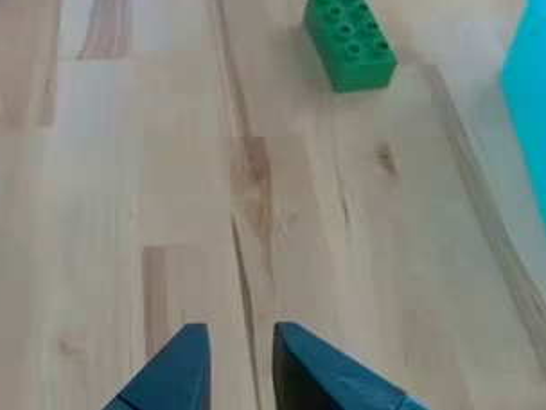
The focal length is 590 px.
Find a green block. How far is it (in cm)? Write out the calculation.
Pixel: (358, 60)
Endpoints: (319, 52), (378, 26)
Apparent size = sqrt((378 - 319)**2 + (52 - 26)**2) = 64 px
Real size ~ 3.5 cm
Depth = focal length * real size / apparent size = 590 * 3.5 / 64 = 32.3 cm
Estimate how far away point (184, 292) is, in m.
0.261
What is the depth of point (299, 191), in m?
0.290
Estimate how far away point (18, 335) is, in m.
0.249
